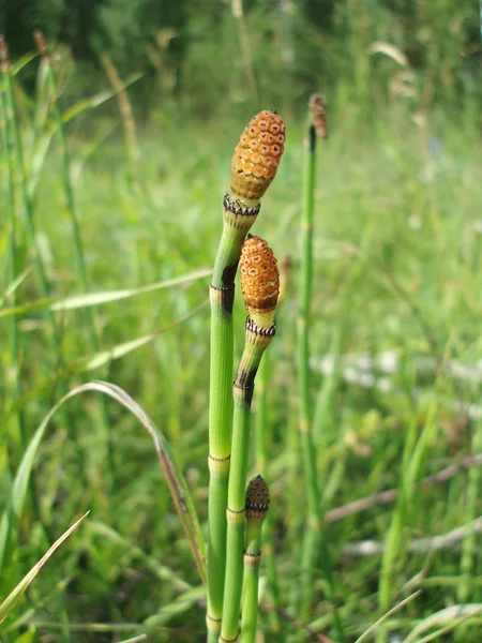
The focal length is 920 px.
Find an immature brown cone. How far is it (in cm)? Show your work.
Position in the image: (259, 281)
Edges: (255, 237), (264, 327)
Size in the image = √((264 − 255)² + (327 − 237)²) = 90 px
Physical size ≈ 2.2 cm
Distance = focal length × physical size / size in the image = 920 × 2.2 / 90 = 22.5 cm
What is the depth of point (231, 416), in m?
0.253
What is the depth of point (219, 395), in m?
0.242
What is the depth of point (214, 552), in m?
0.263
